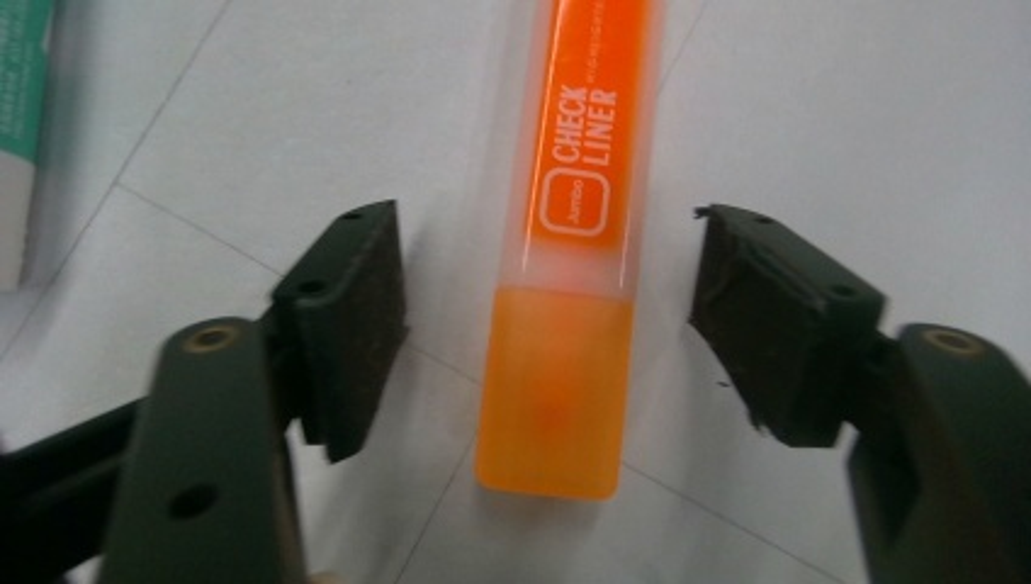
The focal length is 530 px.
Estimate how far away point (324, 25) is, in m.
0.115
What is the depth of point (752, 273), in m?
0.082
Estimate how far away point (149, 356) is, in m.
0.109
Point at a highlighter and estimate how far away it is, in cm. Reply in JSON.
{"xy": [553, 410], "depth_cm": 9.4}
